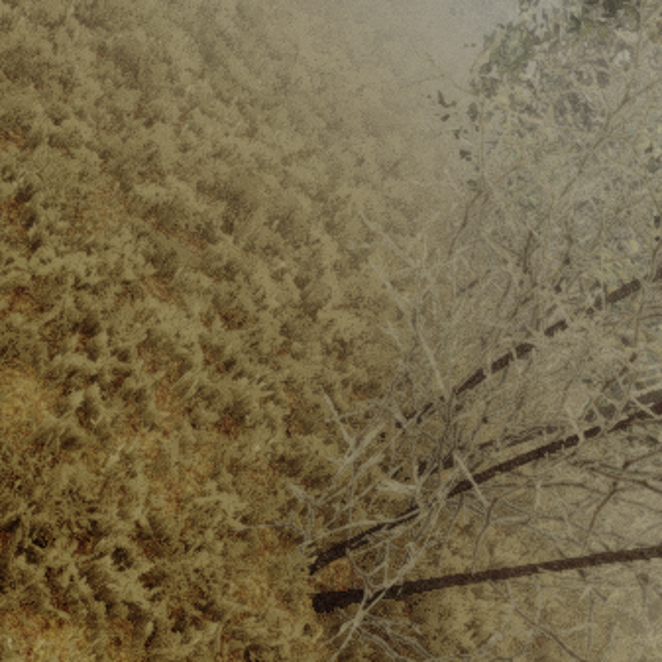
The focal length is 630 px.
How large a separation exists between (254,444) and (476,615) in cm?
326

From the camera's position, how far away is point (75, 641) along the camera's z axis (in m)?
4.65

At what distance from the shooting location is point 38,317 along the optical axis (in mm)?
5692

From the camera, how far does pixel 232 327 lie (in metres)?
7.50

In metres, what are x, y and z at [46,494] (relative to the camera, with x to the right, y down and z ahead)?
(-2.11, 1.17, 4.65)

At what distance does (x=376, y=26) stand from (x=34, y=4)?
43.8ft

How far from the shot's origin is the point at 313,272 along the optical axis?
8.81 metres

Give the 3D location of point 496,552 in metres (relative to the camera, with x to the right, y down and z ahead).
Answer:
(1.98, 2.65, 8.28)

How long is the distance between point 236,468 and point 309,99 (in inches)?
295

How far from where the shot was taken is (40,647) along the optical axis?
4.47 m

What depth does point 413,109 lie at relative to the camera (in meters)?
16.7

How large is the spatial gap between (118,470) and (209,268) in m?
2.96

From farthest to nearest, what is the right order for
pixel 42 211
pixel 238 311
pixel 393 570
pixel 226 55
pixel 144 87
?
pixel 226 55 > pixel 144 87 > pixel 238 311 > pixel 393 570 > pixel 42 211

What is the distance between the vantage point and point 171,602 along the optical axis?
16.0ft

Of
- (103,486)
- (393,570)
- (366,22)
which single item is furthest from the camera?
(366,22)

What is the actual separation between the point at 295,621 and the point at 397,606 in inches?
44.1

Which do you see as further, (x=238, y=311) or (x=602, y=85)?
(x=602, y=85)

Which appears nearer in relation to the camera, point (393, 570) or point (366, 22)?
point (393, 570)

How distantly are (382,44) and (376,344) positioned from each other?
13097mm

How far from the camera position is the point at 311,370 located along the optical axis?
24.4 feet

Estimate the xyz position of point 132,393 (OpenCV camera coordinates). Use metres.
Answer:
(-1.85, 0.55, 5.81)

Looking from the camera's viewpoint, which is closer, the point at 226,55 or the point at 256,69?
the point at 226,55

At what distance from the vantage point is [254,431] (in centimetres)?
625
